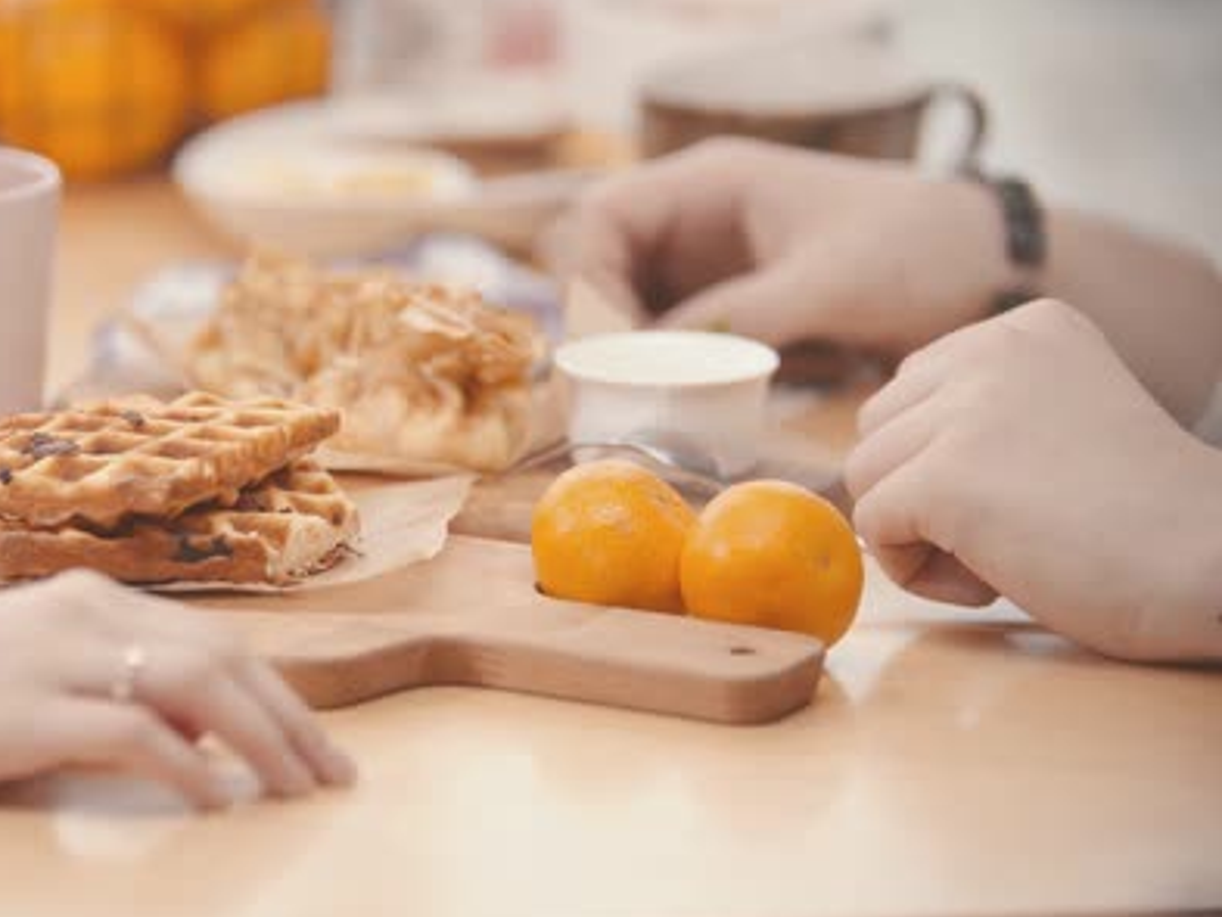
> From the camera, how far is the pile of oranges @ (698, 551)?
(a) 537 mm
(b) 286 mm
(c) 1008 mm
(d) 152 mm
c
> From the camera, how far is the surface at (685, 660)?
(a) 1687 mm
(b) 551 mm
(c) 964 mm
c
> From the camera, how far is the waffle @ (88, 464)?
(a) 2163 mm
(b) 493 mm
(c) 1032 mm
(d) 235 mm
c
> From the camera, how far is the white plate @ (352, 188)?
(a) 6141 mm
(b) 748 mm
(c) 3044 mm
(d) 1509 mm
d
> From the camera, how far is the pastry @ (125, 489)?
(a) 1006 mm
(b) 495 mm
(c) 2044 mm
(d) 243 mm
a
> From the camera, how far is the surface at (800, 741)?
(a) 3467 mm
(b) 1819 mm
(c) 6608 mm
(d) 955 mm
d
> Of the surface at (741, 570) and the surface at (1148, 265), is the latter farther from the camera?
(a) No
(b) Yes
b
